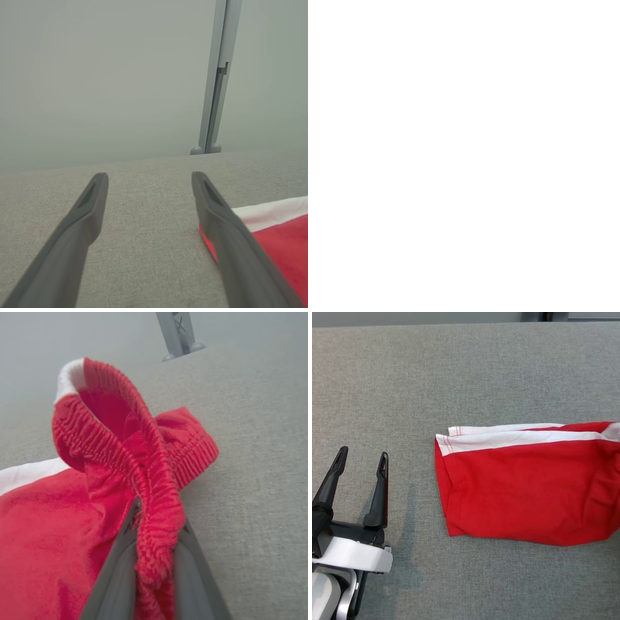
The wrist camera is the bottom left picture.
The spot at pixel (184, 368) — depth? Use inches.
Roughly 10.5 in.
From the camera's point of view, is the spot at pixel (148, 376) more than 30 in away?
No.
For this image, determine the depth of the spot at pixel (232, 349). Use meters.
Approximately 0.256 m.
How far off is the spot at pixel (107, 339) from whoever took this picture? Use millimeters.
Maybe 555 mm.
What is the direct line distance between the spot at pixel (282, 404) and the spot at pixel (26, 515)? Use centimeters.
The distance is about 23.4 cm.
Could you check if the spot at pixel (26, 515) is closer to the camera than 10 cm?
No.
